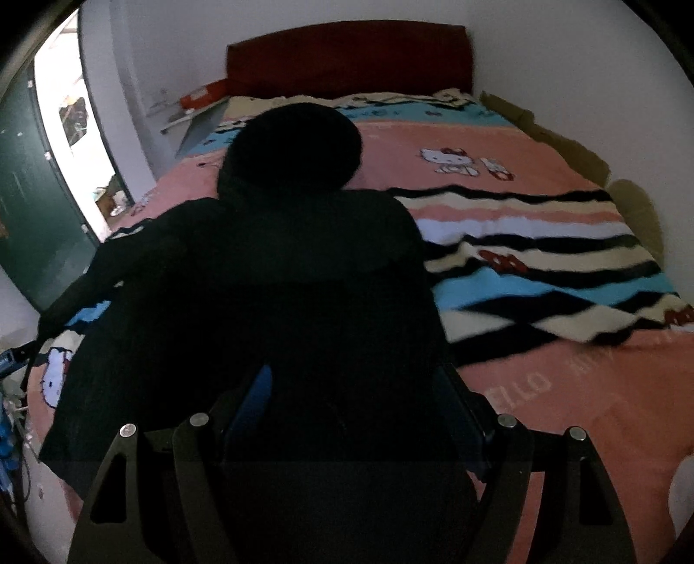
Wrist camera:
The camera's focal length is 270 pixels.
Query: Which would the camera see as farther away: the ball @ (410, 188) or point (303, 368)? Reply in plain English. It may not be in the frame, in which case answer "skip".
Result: skip
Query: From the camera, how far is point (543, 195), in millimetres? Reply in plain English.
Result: In camera coordinates, point (543, 195) has a depth of 475 millimeters.
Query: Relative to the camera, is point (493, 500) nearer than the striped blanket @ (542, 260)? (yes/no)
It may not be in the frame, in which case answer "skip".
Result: Yes
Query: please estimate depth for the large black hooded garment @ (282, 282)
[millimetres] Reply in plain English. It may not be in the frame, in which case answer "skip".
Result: The depth of the large black hooded garment @ (282, 282) is 303 millimeters.
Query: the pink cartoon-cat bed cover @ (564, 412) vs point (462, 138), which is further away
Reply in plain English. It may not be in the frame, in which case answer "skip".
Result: In terms of distance to the camera, between the pink cartoon-cat bed cover @ (564, 412) and point (462, 138) the larger belongs to point (462, 138).
